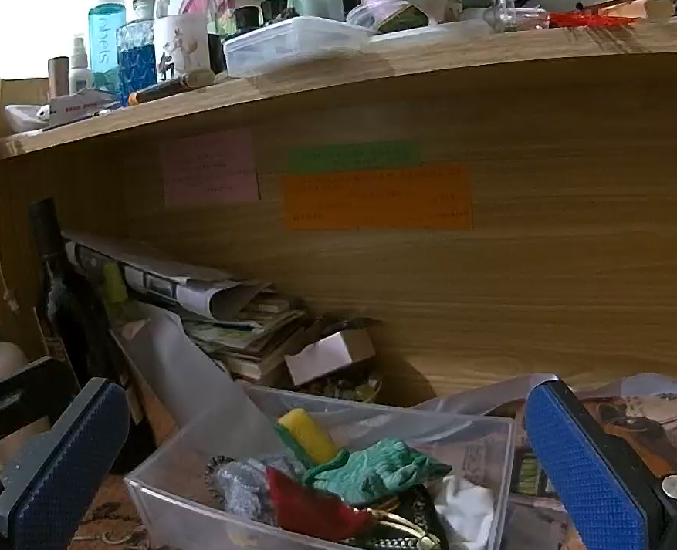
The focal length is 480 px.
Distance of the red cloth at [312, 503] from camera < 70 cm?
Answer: yes
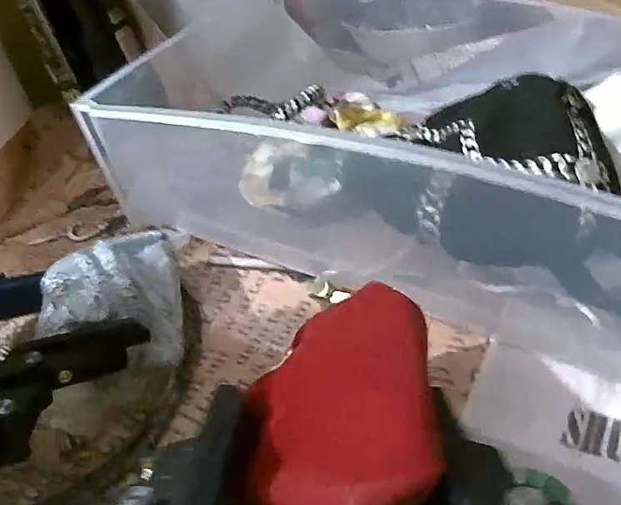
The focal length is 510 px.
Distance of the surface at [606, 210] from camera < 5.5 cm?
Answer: no
